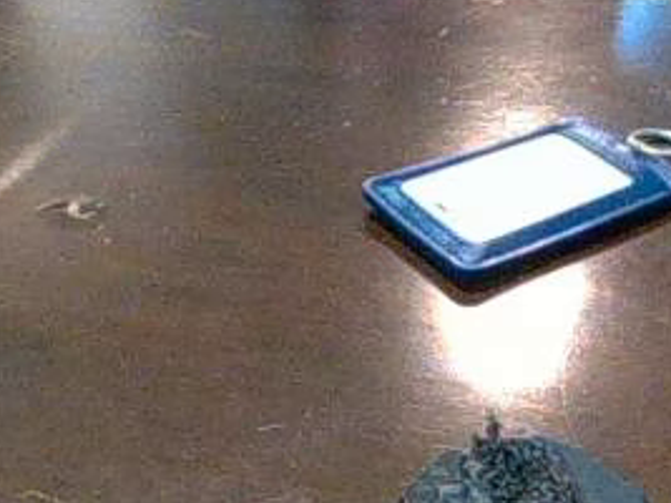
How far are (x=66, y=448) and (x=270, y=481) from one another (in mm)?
57

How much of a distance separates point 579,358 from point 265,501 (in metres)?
0.101

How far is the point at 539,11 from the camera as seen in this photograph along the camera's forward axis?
52.2cm

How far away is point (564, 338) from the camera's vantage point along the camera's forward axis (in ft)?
0.969

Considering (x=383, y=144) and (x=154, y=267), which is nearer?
(x=154, y=267)

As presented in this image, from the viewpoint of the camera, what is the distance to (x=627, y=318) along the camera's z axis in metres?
0.301

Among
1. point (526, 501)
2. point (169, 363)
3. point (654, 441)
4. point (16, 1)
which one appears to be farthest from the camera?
point (16, 1)

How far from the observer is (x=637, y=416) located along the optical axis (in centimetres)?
26.2

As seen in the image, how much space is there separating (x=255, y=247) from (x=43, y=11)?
28.2 centimetres

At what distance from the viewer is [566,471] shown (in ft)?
0.282

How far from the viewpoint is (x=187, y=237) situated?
1.172 ft

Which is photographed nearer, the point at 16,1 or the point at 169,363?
the point at 169,363

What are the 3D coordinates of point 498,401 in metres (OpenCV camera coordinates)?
(0.045, 0.041, 0.273)

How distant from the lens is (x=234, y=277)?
1.094 ft

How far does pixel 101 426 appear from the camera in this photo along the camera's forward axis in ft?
0.903

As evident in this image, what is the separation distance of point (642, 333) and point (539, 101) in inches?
6.48

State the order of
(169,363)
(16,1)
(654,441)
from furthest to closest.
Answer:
(16,1) > (169,363) > (654,441)

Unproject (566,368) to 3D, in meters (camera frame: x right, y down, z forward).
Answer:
(0.066, 0.033, 0.282)

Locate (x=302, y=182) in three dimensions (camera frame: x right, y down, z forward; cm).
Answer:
(-1.1, -2.5, 38.7)

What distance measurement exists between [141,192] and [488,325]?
0.151m

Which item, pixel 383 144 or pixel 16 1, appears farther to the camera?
pixel 16 1

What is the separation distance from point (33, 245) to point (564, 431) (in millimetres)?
199

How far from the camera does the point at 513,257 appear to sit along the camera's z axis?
1.064ft
